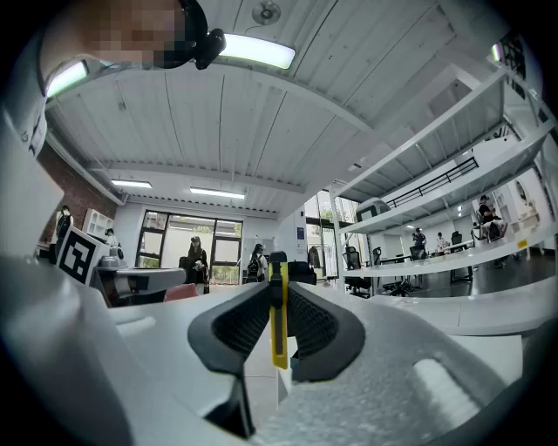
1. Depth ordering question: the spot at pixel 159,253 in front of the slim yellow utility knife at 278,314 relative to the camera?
no
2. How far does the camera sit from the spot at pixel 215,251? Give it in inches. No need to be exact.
Somewhere near 158 in.
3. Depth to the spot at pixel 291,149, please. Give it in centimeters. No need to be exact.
About 202 cm from the camera.
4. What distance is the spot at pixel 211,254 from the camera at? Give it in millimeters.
That's 3928 mm.
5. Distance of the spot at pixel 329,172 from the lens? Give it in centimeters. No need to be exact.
232 cm from the camera.
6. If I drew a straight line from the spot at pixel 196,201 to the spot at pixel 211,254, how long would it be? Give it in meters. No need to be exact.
About 1.78 m apart.
